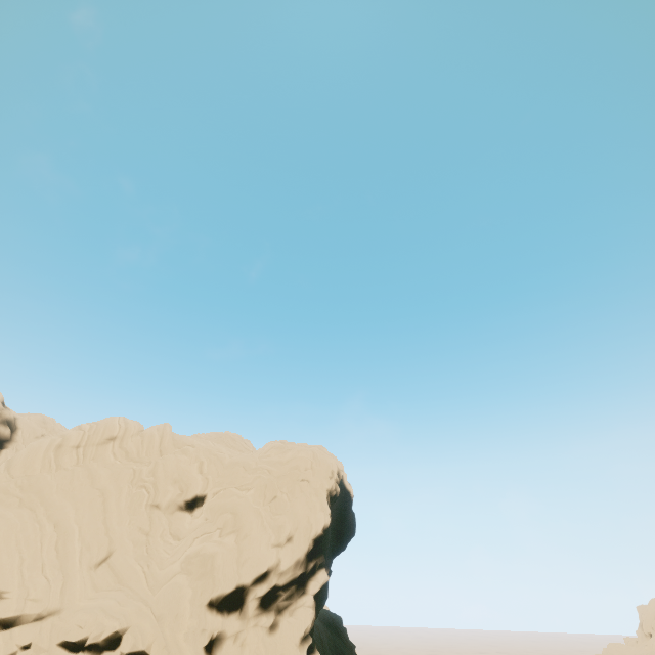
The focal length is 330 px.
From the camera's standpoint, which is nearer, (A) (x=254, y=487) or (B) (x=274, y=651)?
(B) (x=274, y=651)

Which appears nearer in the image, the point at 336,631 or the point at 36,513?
the point at 36,513

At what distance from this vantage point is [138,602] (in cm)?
2306

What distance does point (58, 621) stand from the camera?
2127 centimetres

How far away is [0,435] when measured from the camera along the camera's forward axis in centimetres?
7906

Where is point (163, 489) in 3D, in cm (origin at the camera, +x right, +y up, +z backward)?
(-1588, -1568, -3166)

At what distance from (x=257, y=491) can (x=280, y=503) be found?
2.45 meters

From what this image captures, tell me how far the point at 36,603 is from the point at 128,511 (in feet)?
28.8

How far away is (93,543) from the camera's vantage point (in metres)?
26.1

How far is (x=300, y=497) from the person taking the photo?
101ft

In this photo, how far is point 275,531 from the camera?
90.7 feet

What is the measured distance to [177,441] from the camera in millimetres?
39094

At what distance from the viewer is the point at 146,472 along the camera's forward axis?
109ft

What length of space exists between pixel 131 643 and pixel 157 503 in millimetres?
11655

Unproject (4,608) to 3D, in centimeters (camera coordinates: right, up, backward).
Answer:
(-2013, -1752, -2042)

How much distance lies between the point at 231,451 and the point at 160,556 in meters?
13.7

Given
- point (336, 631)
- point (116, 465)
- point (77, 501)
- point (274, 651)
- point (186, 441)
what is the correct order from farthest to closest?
1. point (336, 631)
2. point (186, 441)
3. point (116, 465)
4. point (77, 501)
5. point (274, 651)

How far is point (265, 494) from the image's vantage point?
30.6m

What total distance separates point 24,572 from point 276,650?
18.4 meters

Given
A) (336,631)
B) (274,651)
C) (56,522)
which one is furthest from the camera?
(336,631)

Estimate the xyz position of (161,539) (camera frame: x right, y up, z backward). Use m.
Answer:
(-14.62, -18.66, -28.78)

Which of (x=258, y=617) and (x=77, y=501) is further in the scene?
(x=77, y=501)

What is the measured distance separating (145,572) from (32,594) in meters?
6.90
